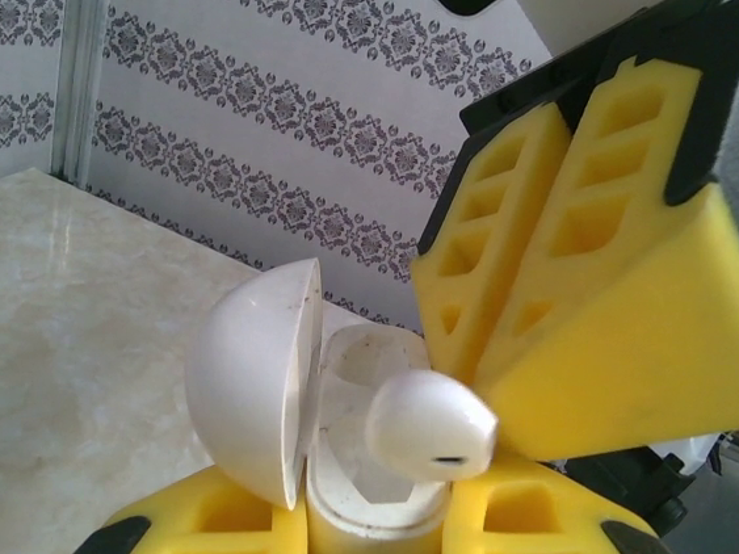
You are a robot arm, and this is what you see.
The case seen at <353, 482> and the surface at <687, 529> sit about 66.3 cm from each other.
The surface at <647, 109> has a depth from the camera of 8.3 cm.
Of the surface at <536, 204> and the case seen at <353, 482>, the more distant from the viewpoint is the surface at <536, 204>.
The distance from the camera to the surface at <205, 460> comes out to 42.6 cm.
